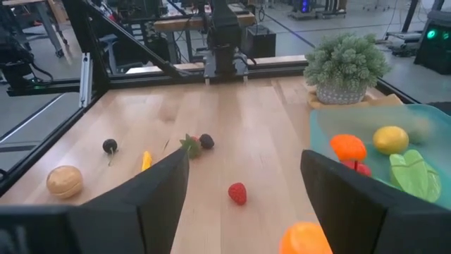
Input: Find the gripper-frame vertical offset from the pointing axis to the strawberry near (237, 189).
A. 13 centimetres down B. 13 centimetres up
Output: A
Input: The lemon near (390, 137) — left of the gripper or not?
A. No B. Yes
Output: A
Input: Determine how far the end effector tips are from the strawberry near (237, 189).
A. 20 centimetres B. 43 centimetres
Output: A
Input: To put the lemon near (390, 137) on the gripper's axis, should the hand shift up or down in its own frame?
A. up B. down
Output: B
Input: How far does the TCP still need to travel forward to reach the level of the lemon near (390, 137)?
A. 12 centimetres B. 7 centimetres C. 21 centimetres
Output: C
